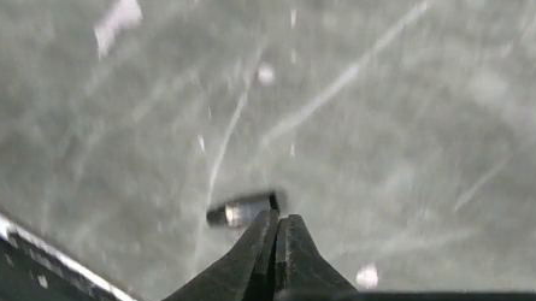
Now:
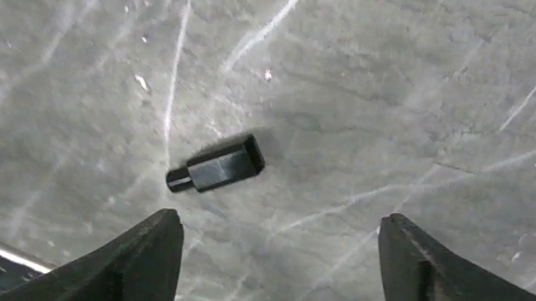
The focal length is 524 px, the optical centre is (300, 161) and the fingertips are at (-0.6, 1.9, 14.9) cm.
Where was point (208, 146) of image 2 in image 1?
[240, 195]
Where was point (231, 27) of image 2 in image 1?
[273, 114]
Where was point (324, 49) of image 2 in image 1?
[335, 138]
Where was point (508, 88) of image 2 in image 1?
[460, 182]
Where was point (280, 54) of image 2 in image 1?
[303, 137]
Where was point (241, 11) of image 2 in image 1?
[281, 105]
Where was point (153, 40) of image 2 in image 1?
[216, 116]
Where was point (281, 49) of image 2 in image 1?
[304, 134]
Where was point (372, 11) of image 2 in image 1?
[370, 117]
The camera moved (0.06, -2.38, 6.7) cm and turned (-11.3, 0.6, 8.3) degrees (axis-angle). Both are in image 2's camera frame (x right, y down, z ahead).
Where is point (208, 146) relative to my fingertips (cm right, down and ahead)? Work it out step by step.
Match in image 1: (240, 195)
Lens distortion: small
With the camera's turn undone = (240, 195) rotated by (11.3, -0.6, -8.3) degrees = (232, 100)
Shift in y = 100 - 146 = -46 px
Pixels from centre = 100 - 161 = -61 px
Depth = (focal length * move down - pixels from centre * move ahead) / shift = (524 * (-2.38) - (-61) * 6.7) / (-46) = (-1247.12 - (-408.7)) / (-46) = -838.42 / (-46) = 18.2 cm
Right of the camera = (x - centre x) * depth / focal length = (208 - 300) * 18.2 / 524 = -3.2 cm
Down from the camera = (y - centre y) * depth / focal length = (146 - 161) * 18.2 / 524 = -0.5 cm
Offset = (right, down, depth) - fingertips = (-3.2, -0.5, 18.2) - (-0.6, 1.9, 14.9) = (-2.6, -2.4, 3.3) cm
Would closing now pinch that exact spot? no
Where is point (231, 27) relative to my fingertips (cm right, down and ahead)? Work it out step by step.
Match in image 1: (273, 114)
Lens distortion: small
With the camera's turn undone = (273, 114) rotated by (11.3, -0.6, -8.3) degrees = (252, 12)
Shift in x = 252 - 231 = 21 px
Pixels from centre = 252 - 300 = -48 px
Depth = (focal length * move right - pixels from centre * move ahead) / shift = (524 * 0.06 - (-48) * 6.7) / 21 = (31.44 - (-321.6)) / 21 = 353.04 / 21 = 16.8 cm
Right of the camera = (x - centre x) * depth / focal length = (231 - 300) * 16.8 / 524 = -2.2 cm
Down from the camera = (y - centre y) * depth / focal length = (27 - 161) * 16.8 / 524 = -4.3 cm
Offset = (right, down, depth) - fingertips = (-2.2, -4.3, 16.8) - (-0.6, 1.9, 14.9) = (-1.6, -6.2, 1.9) cm
Would closing now pinch that exact spot? no
